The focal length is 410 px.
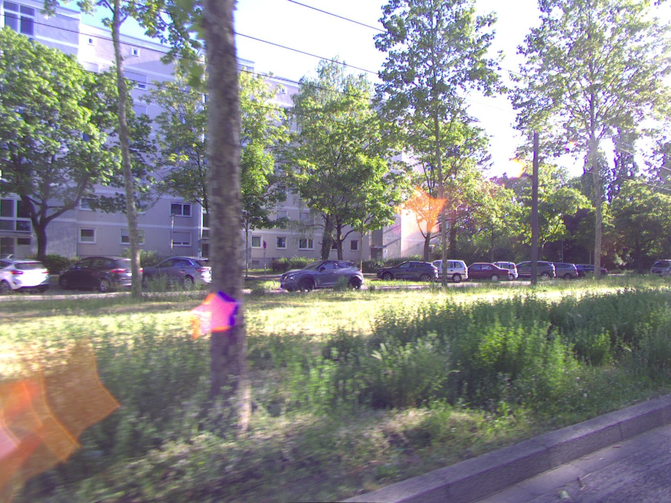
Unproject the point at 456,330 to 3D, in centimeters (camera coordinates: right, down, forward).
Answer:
(153, 96, 521)

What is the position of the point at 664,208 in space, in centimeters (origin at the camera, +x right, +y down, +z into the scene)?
(3854, -489, 4816)

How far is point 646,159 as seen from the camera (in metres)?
34.3

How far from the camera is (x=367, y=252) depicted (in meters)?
49.6

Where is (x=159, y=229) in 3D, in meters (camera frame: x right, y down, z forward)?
(-16.54, -2.02, 38.81)

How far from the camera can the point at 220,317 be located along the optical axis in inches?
341

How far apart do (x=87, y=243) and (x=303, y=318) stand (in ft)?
112

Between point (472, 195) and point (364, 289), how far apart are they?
2548 centimetres

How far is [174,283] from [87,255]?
21.7 metres

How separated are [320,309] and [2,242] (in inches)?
1355

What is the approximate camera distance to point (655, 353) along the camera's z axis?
515 centimetres

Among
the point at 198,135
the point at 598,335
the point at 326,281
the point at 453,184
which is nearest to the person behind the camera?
the point at 198,135

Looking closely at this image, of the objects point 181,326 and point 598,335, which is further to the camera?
point 181,326

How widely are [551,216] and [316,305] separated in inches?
1934

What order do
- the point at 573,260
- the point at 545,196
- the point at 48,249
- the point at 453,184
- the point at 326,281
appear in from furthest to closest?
1. the point at 573,260
2. the point at 545,196
3. the point at 453,184
4. the point at 48,249
5. the point at 326,281

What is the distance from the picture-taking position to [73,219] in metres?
33.7

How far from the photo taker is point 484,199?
1449 inches

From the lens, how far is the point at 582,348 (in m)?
5.29

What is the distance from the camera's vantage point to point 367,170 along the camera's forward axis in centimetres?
2812

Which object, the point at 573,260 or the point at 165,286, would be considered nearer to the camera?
the point at 165,286

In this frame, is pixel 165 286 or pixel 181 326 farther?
pixel 165 286

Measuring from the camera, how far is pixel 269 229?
147 ft

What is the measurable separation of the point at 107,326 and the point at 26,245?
32.3m
